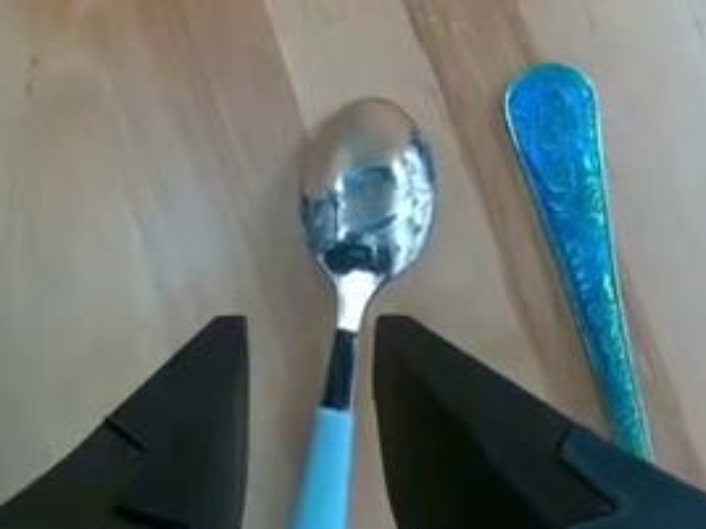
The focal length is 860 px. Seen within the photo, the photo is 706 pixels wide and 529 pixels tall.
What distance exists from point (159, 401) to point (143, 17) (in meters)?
0.139

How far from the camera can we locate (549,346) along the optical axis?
0.649 feet

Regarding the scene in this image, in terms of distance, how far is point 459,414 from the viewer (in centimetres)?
8.1

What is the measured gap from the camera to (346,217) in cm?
19.2

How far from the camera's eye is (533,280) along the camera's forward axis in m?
0.198

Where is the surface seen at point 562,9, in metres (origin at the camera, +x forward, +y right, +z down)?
(0.200, 0.047, -0.059)

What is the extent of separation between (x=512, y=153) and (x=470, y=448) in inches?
5.10

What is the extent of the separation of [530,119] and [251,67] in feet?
0.211

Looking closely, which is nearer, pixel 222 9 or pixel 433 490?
pixel 433 490

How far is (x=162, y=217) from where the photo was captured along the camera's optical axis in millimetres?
193

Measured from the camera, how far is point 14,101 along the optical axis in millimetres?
192

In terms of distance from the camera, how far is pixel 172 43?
195 millimetres

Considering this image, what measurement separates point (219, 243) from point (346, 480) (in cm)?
5.9

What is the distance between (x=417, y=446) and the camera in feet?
0.305

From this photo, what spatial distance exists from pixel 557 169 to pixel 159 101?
0.299 feet

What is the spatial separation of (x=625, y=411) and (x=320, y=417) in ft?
0.218

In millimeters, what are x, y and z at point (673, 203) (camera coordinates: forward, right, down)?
(200, 71, -14)

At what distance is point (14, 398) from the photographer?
0.191 m

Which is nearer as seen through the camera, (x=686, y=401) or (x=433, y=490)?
(x=433, y=490)

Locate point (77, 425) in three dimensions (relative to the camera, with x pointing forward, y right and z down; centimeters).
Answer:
(19.1, -6.3, 3.7)
